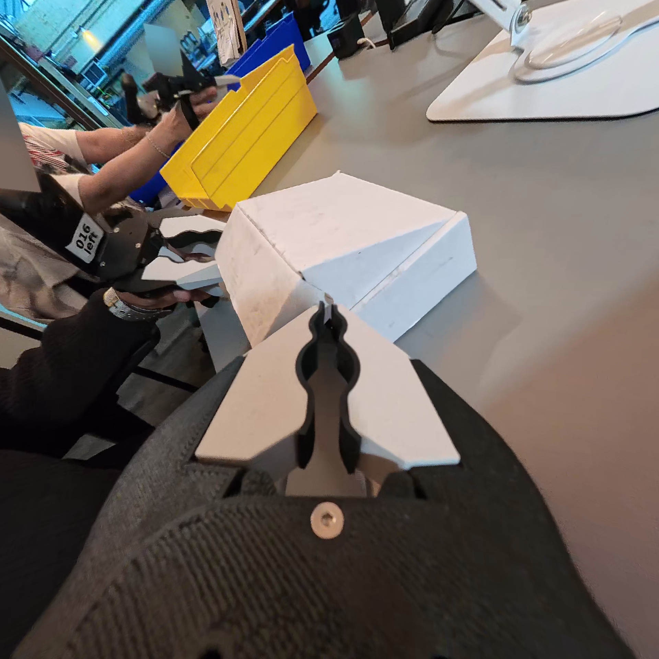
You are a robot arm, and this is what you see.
1. At what distance from the camera does point (30,360) appear?
35.2 centimetres
2. How far from the camera would you say the yellow bin at (242,142) is?
46.9 centimetres
3. How far is point (333,439) away from the yellow bin at (242,142)?
50.3 centimetres
